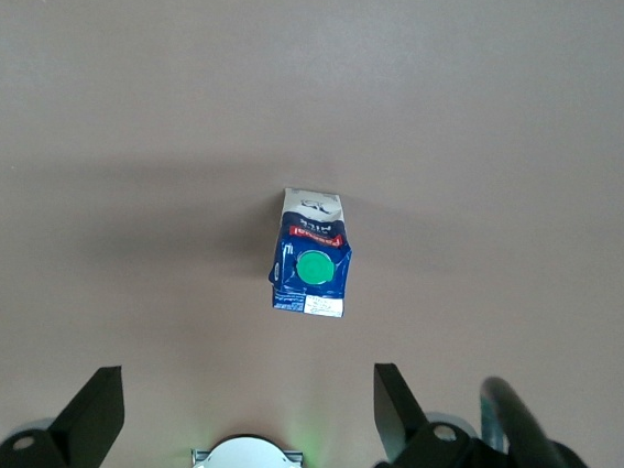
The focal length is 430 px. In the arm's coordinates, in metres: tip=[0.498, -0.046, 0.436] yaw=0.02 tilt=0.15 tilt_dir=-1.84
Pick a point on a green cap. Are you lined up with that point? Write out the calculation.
Green cap: at (314, 267)
Going straight down, the gripper lands at: (278, 179)
Error right in the image ≈ 0.038 m
Error up in the image ≈ -0.049 m
Image right, in the arm's axes = (cos(yaw), sin(yaw)) = (cos(0.02), sin(0.02)) = (1.000, 0.020)
Image up, in the arm's axes = (-sin(yaw), cos(yaw)) = (-0.020, 1.000)
Move = error right * image right + error up * image up = 0.038 * (1.000, 0.020) + (-0.049) * (-0.020, 1.000) = (0.039, -0.048) m
New position = tip + move = (0.498, -0.046) + (0.039, -0.048) = (0.537, -0.094) m
Distance to move = sqrt(0.039^2 + (-0.048)^2) = 0.062 m
Lined up (within 0.02 m)? 0.062 >= 0.02, so no
